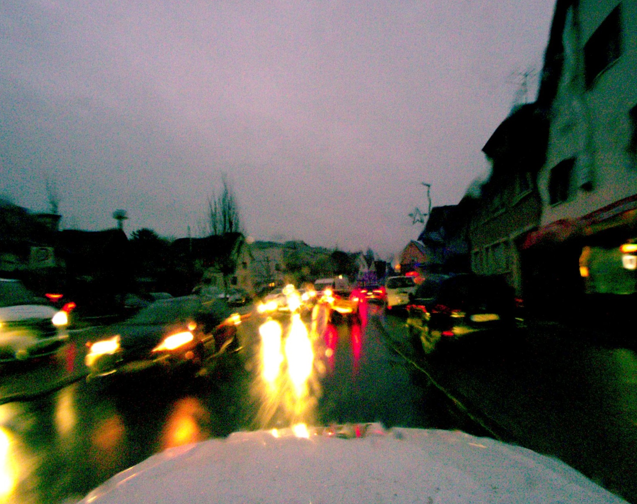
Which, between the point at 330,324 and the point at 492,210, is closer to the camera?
the point at 330,324

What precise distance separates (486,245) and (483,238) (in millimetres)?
751

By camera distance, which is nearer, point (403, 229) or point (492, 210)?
point (492, 210)

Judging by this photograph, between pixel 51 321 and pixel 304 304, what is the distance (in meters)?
12.8

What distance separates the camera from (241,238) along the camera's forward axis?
2293 cm

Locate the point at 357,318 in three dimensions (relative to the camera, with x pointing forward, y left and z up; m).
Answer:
(17.33, -1.89, -3.10)

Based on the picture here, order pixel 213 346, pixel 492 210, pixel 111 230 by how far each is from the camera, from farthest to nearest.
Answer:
1. pixel 111 230
2. pixel 492 210
3. pixel 213 346

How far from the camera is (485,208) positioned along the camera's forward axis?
22.0 meters

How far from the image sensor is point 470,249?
2543 centimetres

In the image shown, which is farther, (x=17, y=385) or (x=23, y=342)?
(x=23, y=342)

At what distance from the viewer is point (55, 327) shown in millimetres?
8527

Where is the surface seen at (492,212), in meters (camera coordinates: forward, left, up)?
(20.73, -9.74, 2.13)

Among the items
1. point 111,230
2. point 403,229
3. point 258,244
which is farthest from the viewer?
point 258,244

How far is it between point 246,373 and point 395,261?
29.7 m

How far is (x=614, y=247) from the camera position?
941 centimetres

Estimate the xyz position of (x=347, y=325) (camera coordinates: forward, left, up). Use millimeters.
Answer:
(17305, -1430, -3394)

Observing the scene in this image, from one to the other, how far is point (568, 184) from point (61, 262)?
20.4 metres

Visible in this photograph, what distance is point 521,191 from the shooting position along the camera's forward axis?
16.2 metres

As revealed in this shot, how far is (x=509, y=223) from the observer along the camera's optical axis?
1752 centimetres

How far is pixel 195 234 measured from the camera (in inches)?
874

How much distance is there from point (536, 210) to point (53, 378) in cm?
1576

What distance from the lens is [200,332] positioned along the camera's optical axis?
704cm

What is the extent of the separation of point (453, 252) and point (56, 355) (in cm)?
2781
